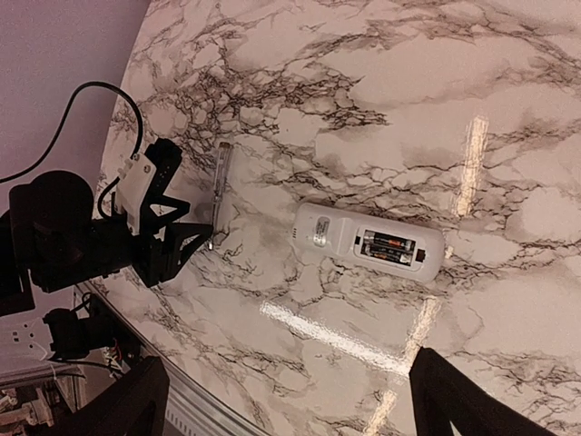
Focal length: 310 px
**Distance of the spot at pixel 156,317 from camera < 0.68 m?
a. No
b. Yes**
b. Yes

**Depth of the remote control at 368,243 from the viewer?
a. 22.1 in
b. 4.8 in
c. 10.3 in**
c. 10.3 in

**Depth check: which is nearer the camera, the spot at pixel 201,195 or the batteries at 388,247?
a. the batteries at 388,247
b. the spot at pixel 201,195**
a. the batteries at 388,247

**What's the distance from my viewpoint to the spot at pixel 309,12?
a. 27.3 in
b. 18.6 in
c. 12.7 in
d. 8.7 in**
c. 12.7 in

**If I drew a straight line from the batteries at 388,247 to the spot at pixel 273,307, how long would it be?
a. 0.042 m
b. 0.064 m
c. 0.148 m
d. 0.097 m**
c. 0.148 m

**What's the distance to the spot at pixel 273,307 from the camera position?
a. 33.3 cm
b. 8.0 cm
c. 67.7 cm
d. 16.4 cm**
a. 33.3 cm

